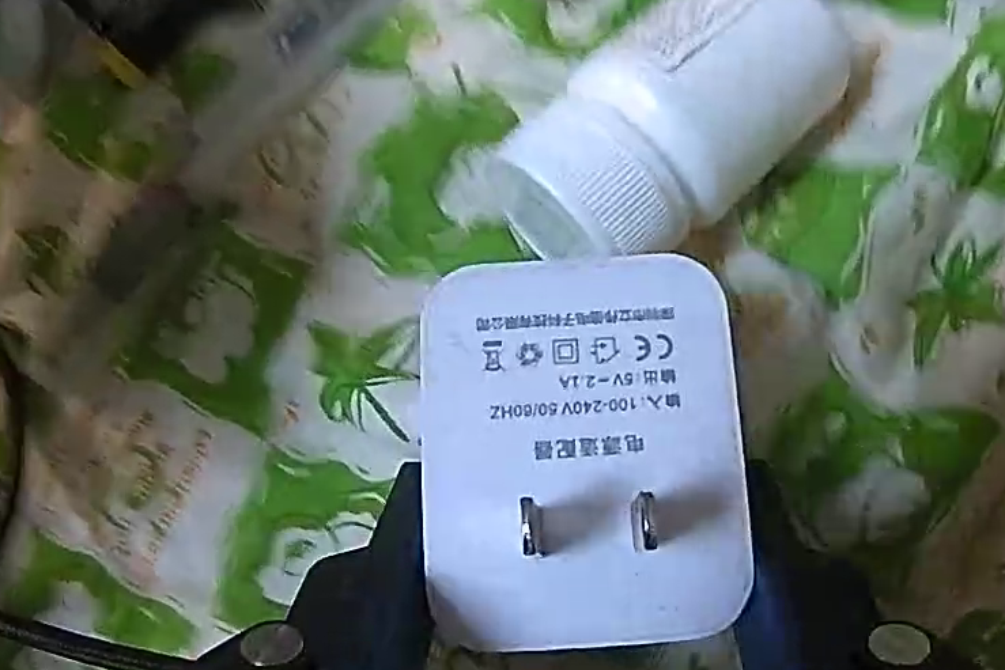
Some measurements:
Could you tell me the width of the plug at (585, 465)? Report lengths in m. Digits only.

0.041

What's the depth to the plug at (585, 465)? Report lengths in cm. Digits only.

10.3

